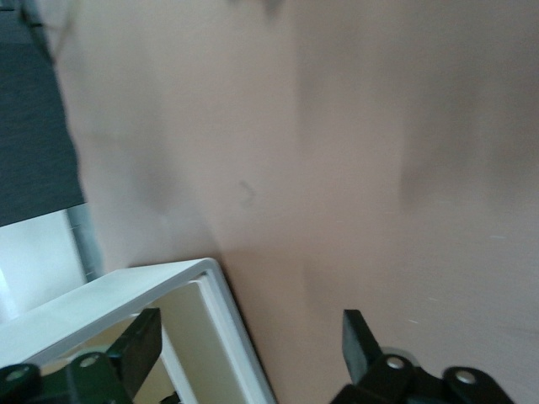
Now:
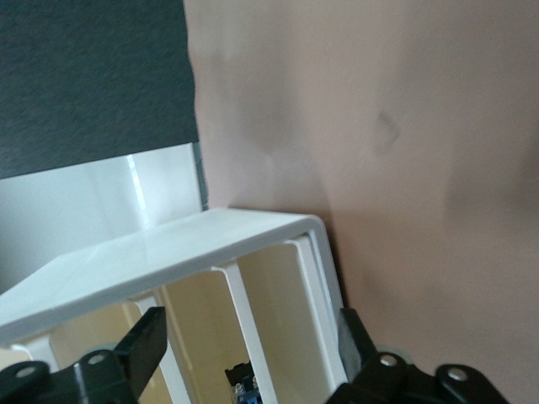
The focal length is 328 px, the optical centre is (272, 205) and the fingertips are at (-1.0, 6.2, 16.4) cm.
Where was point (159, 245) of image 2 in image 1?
[69, 310]
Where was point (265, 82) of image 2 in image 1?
[154, 158]
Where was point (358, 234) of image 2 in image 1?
[243, 265]
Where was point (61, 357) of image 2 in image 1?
out of view
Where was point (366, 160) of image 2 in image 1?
[238, 211]
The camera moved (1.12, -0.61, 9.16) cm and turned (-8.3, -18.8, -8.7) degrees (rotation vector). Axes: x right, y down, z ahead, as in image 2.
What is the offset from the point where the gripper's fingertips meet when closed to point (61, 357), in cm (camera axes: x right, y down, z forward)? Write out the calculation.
Match in image 1: out of view, so can't triangulate
Depth ≈ 22.1 cm
Right of the camera ≈ -14.4 cm
Down from the camera ≈ 10.4 cm
From the fingertips = (right, down, depth) - fingertips = (-14.4, 10.4, 22.1) - (-1.0, 6.2, 16.4) = (-13.4, 4.2, 5.7) cm
Between the fingers? no
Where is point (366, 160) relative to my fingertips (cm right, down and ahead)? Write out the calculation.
Match in image 1: (238, 211)
Lens distortion: small
Without the rotation = (238, 211) rotated by (8.3, 18.8, 8.7) degrees = (350, 166)
Parallax in x = 350 - 366 = -16 px
Pixels from centre = 350 - 272 = 78 px
Depth = (focal length × move right - pixels from centre × move ahead) / parallax = (328 × 1.12 - 78 × 9.16) / (-16) = (367.36 - 714.48) / (-16) = -347.12 / (-16) = 21.7 cm
Right of the camera = (x - centre x) × depth / focal length = (366 - 272) × 21.7 / 328 = 6.2 cm
Down from the camera = (y - centre y) × depth / focal length = (160 - 205) × 21.7 / 328 = -3.0 cm
From the fingertips = (right, down, depth) - fingertips = (6.2, -3.0, 21.7) - (-1.0, 6.2, 16.4) = (7.2, -9.2, 5.3) cm
Between the fingers? no
